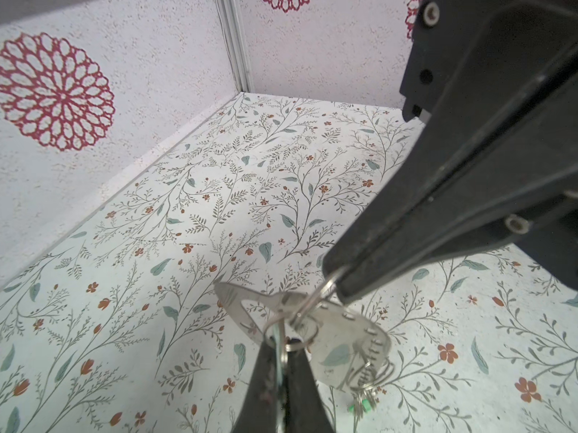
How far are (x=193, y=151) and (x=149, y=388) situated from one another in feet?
1.429

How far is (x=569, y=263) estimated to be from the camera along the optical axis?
0.284 ft

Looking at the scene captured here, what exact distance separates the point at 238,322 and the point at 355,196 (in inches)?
10.02

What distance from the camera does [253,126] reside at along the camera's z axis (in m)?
0.595

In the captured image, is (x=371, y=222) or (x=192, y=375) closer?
(x=371, y=222)

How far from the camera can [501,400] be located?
227 millimetres

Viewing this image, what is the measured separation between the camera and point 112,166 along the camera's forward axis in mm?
507

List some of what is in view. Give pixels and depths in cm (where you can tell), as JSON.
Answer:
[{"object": "small wire ring", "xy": [302, 344]}, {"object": "keyring", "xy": [341, 348]}, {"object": "green tag", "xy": [367, 405], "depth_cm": 23.4}]

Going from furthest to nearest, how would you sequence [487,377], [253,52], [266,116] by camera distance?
1. [253,52]
2. [266,116]
3. [487,377]

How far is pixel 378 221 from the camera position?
63mm

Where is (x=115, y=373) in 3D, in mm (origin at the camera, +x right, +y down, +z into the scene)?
(-197, 167, 270)

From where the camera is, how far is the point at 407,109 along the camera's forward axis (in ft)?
0.413

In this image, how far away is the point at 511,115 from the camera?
58 millimetres

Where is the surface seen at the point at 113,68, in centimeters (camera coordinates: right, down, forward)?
(-34.5, -27.2, 46.3)

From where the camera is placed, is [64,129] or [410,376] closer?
[410,376]

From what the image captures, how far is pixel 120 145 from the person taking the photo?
0.511 meters

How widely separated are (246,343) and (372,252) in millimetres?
259

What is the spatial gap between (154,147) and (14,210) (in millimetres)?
275
